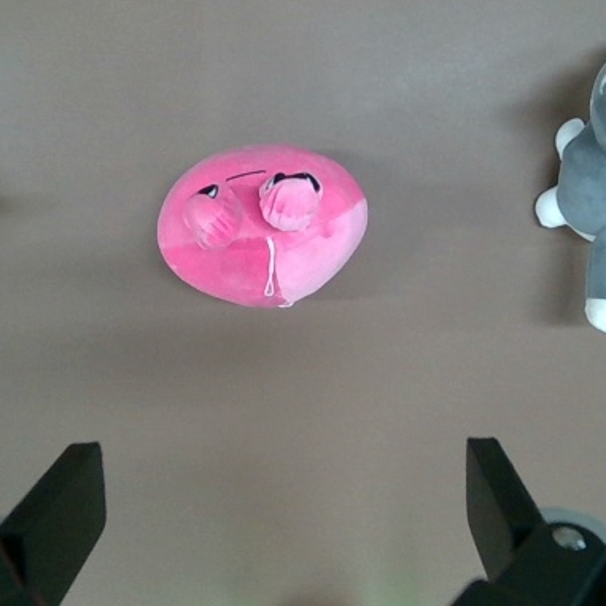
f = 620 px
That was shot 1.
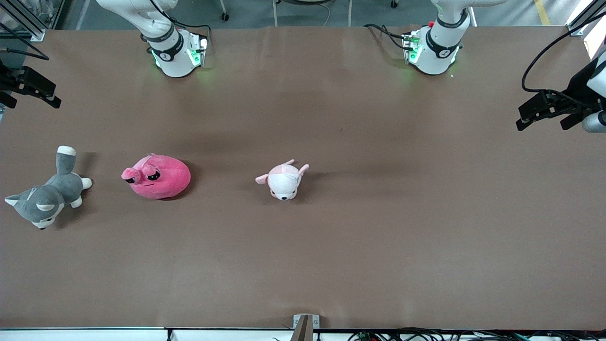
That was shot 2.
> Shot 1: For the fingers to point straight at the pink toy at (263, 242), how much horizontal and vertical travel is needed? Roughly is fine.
Left: 4 centimeters, up: 1 centimeter
